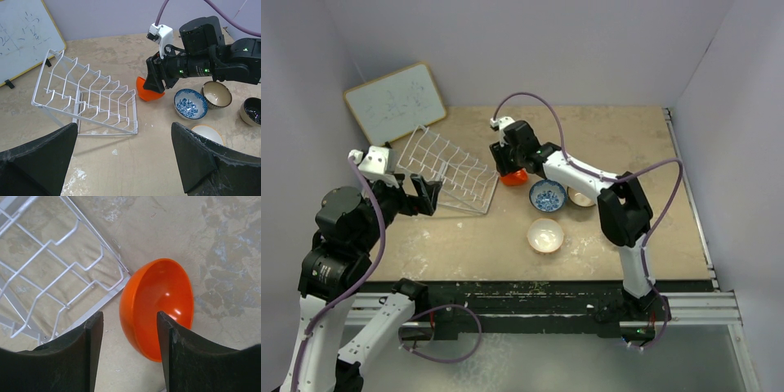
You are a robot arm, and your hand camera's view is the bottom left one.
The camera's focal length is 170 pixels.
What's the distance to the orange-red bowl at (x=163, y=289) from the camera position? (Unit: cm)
Roughly 21.0 cm.
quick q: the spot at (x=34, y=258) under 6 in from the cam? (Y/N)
N.
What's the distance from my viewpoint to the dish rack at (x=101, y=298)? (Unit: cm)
Roughly 25.3 cm.
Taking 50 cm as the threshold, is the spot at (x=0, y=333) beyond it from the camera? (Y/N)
N.
